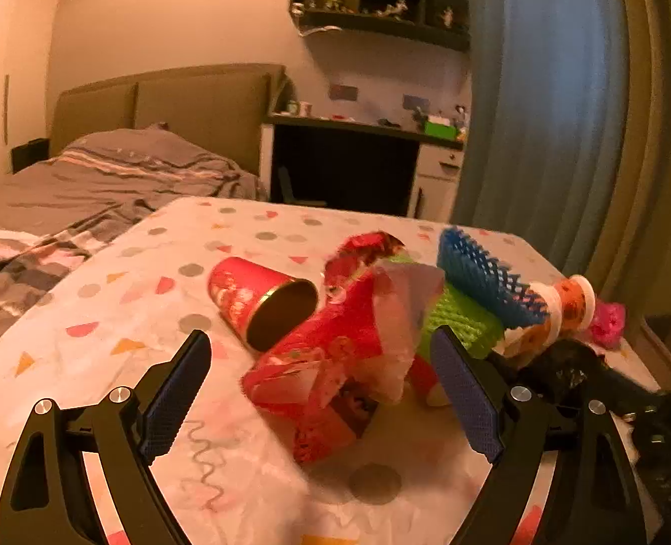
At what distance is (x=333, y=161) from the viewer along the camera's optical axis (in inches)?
59.42

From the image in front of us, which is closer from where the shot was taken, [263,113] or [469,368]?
[469,368]

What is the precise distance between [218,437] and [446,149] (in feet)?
4.546

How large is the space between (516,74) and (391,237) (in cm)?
96.4

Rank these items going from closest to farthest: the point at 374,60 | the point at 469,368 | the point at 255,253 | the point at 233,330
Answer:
the point at 469,368 < the point at 233,330 < the point at 255,253 < the point at 374,60

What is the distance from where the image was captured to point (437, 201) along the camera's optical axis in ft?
4.442

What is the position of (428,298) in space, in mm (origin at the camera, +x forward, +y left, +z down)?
(135, -43, 12)

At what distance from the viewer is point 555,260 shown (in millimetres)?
615

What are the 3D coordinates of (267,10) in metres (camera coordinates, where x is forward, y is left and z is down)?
(1.292, 0.389, -1.562)

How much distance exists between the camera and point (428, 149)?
1.249m

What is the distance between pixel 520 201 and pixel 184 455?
38.97 inches

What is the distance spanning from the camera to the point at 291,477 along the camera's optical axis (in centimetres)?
15.6

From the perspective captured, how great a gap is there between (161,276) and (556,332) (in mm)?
439

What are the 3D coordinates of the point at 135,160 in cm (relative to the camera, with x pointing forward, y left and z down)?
(117.8, 97.3, -53.3)

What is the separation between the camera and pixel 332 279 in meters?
0.285

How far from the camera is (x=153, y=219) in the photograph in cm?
46.2

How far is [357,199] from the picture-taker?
61.00 inches

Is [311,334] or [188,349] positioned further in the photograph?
[311,334]

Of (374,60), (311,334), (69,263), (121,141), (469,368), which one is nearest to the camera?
(469,368)

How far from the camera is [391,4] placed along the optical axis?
3.858ft

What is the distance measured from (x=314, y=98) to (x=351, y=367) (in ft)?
6.040

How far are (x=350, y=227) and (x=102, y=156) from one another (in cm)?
143.0

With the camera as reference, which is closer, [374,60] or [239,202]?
[239,202]
